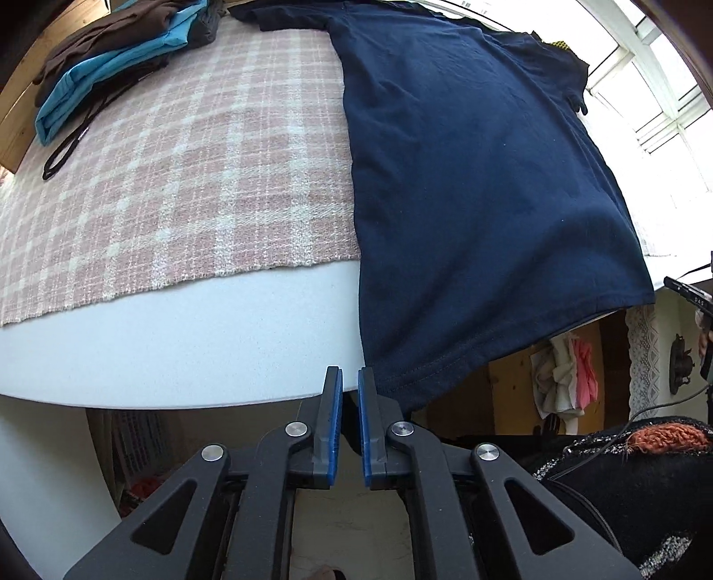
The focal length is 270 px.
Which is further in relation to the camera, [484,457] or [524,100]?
[524,100]

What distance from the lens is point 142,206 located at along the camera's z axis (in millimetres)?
199

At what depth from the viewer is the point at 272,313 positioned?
198mm

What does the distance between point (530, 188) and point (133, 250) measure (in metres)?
0.391

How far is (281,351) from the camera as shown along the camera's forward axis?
0.193 meters

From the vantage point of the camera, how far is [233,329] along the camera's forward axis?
19.1 cm

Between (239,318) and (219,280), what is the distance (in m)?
0.035

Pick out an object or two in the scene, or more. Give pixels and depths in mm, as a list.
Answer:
- pink-and-cream plaid blanket (187,178): 211 mm

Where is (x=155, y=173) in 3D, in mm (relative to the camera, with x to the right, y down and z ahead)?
(-205, -132, 208)

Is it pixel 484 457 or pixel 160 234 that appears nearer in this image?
pixel 484 457

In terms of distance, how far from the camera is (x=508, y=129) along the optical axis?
0.795 feet

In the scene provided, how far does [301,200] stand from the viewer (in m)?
0.221

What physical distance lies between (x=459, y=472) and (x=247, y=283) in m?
0.187

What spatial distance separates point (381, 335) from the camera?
18.8 cm

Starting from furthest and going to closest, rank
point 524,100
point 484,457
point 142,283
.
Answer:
point 524,100, point 142,283, point 484,457

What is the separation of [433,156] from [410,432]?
0.231 metres

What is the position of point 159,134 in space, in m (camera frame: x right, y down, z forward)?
(-0.229, -0.196, 0.219)

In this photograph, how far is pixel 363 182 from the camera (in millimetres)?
219
